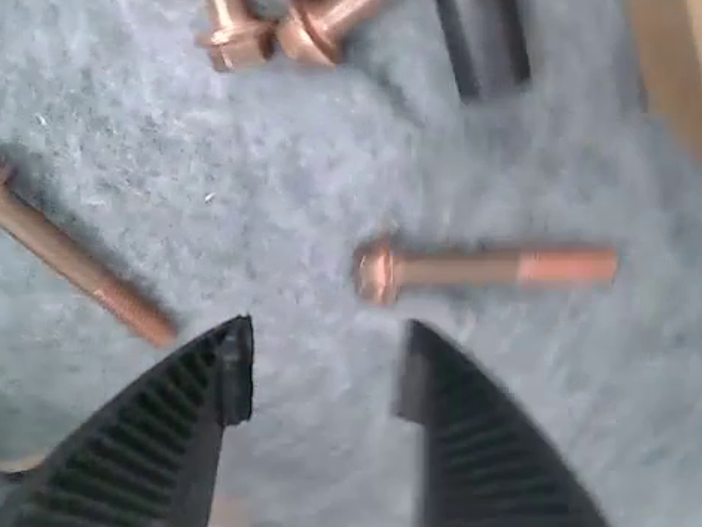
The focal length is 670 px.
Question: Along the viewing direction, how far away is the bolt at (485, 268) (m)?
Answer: 0.201

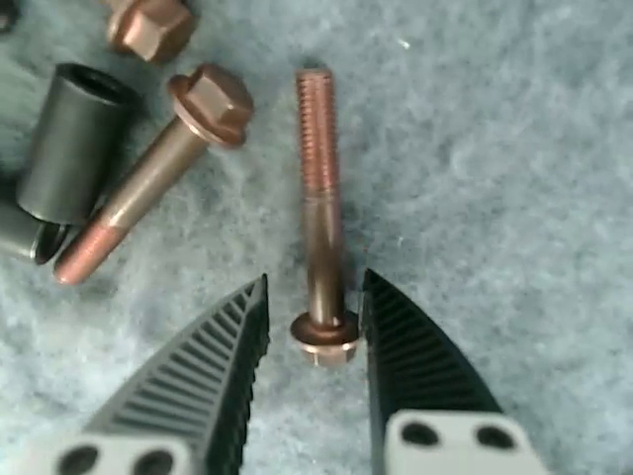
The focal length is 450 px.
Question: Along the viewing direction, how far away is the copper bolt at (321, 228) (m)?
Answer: 0.124

